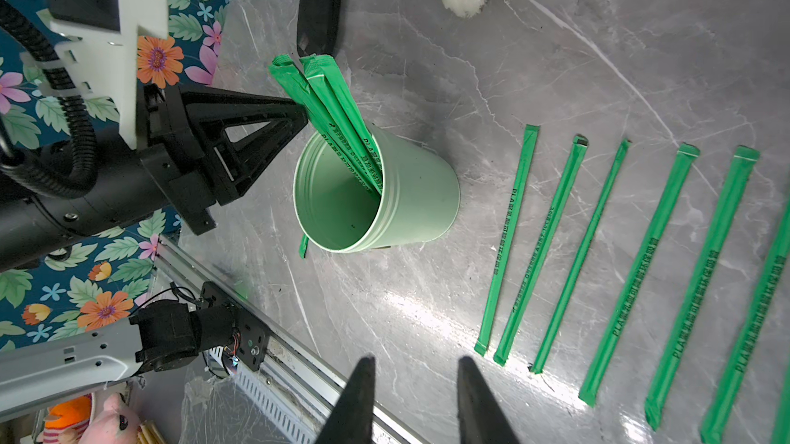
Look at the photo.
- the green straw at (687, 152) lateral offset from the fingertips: right: 23.9 cm
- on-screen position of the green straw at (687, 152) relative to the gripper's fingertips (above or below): above
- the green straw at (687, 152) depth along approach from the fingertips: 19.5 cm
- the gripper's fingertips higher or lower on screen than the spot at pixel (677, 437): higher
